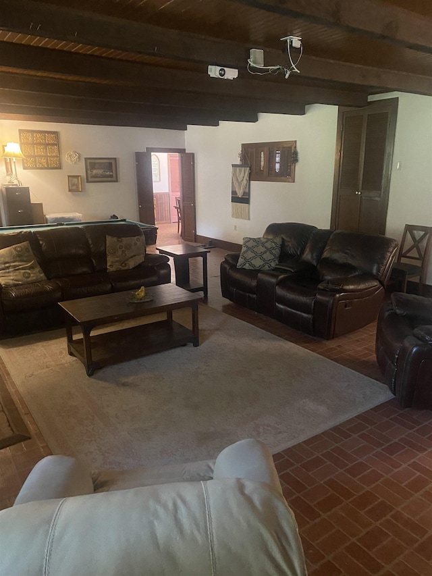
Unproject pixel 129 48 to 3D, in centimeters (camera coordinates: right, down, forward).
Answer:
(-60, -166, 295)

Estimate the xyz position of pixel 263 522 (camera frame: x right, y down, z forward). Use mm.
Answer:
(88, 435, 788)

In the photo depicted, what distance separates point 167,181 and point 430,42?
1034cm

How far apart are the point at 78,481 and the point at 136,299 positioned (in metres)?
2.50

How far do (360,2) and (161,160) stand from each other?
10.5m

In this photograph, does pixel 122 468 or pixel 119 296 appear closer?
pixel 122 468

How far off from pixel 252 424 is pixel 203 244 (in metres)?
7.10

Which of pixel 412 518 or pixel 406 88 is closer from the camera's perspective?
pixel 412 518

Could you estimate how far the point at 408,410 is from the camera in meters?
2.96

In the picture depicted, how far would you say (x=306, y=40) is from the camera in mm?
3285

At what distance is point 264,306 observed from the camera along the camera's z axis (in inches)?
188

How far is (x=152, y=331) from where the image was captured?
4133mm

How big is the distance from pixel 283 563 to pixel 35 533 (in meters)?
0.45

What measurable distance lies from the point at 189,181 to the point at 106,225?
479cm

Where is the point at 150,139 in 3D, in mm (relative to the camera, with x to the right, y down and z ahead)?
(-1476, -3329, 9500)

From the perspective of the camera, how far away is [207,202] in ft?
31.0

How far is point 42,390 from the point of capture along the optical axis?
3289 mm

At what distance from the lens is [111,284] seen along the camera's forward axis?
15.5 feet

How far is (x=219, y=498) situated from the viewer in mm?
816

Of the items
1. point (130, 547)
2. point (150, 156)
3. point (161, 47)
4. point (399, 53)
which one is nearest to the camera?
point (130, 547)

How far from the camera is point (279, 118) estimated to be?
7.25 metres

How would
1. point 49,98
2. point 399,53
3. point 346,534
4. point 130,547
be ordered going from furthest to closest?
point 49,98
point 399,53
point 346,534
point 130,547

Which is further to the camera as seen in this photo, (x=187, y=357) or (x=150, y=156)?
(x=150, y=156)
